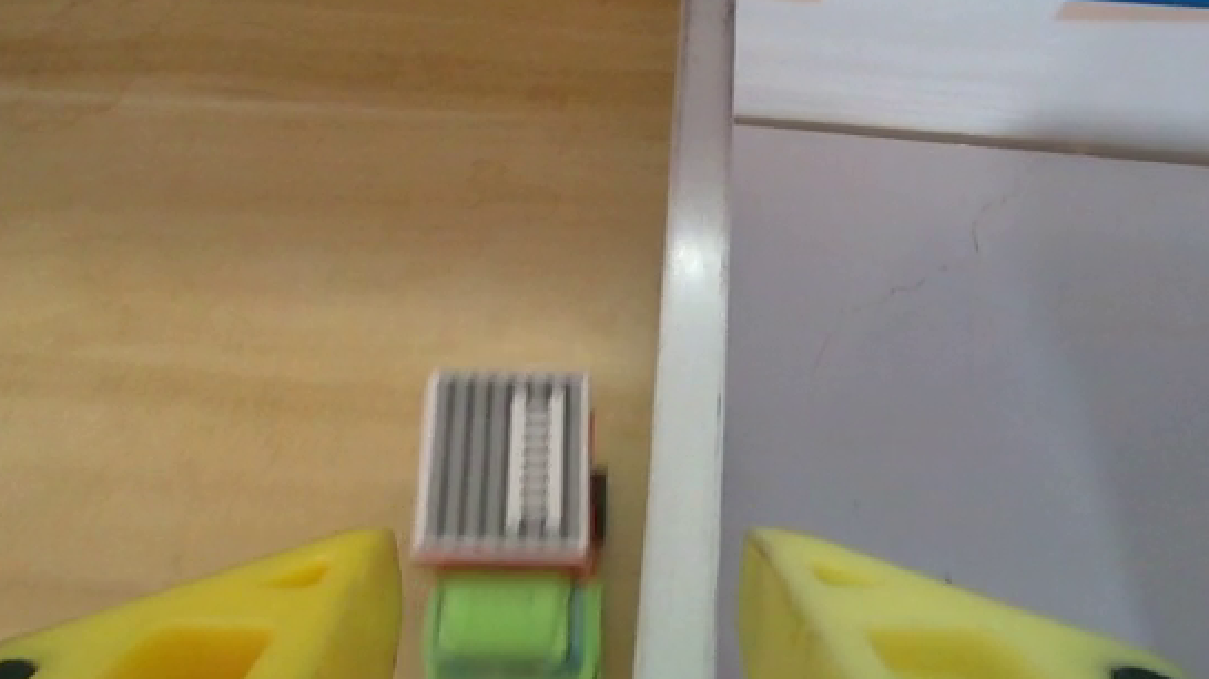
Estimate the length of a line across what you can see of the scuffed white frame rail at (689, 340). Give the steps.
True span ≈ 1.1 cm
Edge pixels: (660, 339), (725, 342)
Apparent span = √((725 − 660)² + (342 − 339)²) = 65 px
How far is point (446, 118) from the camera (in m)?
0.21
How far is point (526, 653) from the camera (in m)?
0.13
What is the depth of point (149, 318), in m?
0.19
